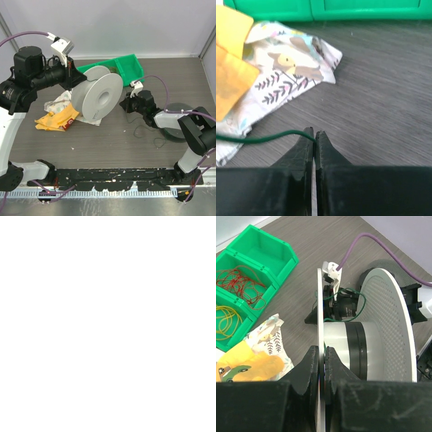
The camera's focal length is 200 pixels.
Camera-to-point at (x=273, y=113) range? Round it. 24 centimetres
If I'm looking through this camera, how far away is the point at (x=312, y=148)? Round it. 11 centimetres
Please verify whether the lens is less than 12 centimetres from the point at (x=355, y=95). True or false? False
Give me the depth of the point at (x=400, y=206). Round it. 3 centimetres
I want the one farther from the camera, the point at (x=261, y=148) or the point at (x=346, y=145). The point at (x=261, y=148)
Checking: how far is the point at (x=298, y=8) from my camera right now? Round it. 22 centimetres
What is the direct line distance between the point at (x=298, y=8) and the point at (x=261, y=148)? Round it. 16 centimetres
